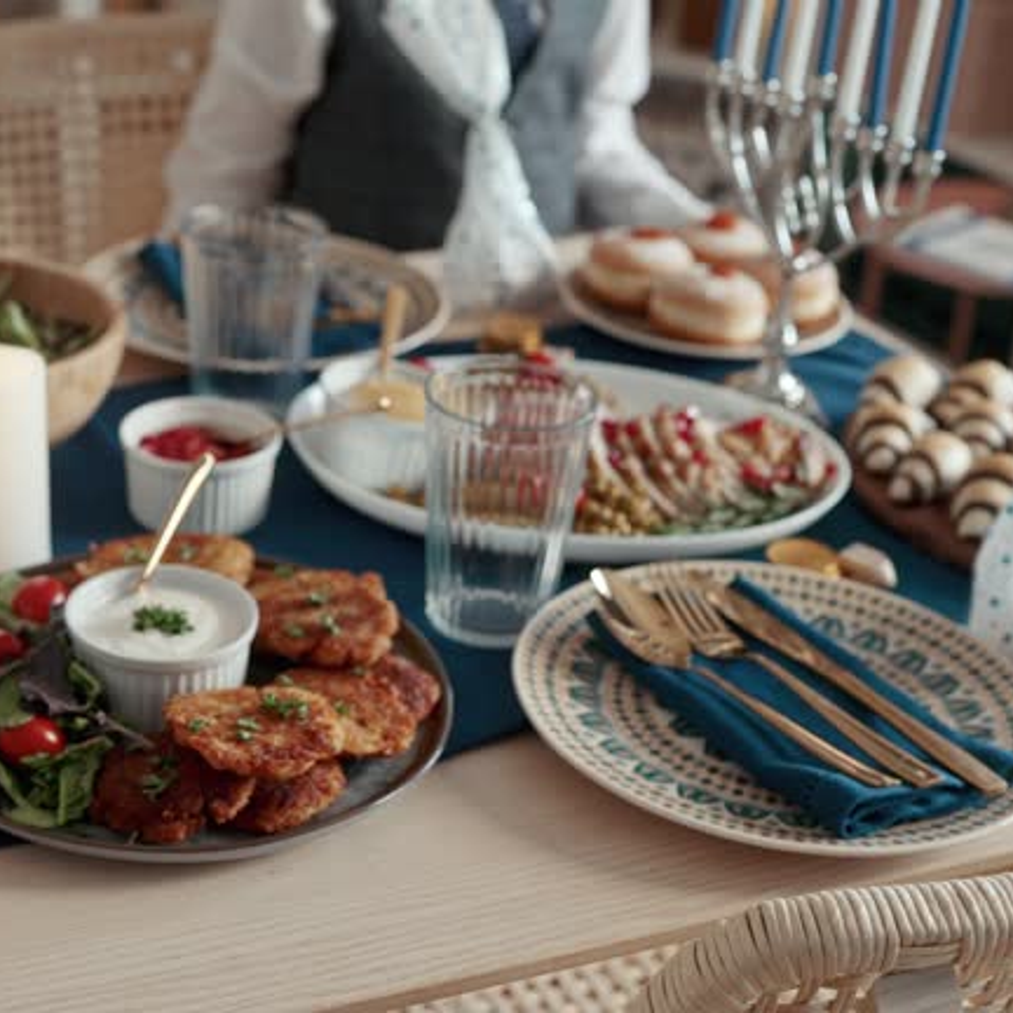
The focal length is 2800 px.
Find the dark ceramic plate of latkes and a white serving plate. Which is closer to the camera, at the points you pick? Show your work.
Dark ceramic plate of latkes: pixel (216, 838), depth ≈ 130.9 cm
White serving plate: pixel (629, 399), depth ≈ 181.6 cm
Depths: 130.9 < 181.6
Answer: dark ceramic plate of latkes
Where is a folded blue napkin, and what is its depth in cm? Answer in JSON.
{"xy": [791, 758], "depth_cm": 138.1}
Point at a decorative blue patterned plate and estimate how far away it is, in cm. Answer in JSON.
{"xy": [723, 789], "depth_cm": 138.1}
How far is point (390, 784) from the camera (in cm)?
135.1
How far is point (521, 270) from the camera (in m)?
1.989
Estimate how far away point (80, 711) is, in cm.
135.2
